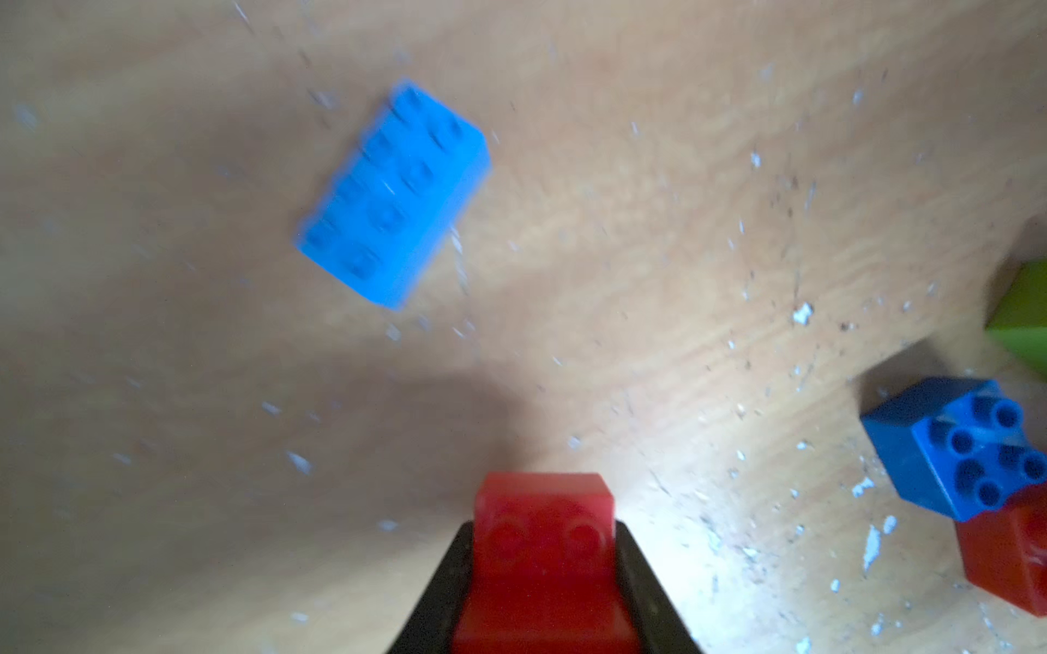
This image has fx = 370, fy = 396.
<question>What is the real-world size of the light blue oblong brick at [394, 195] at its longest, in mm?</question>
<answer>63 millimeters</answer>
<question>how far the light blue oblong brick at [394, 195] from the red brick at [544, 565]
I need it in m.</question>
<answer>0.108 meters</answer>
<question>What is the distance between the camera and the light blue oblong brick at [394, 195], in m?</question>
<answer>0.119 meters</answer>
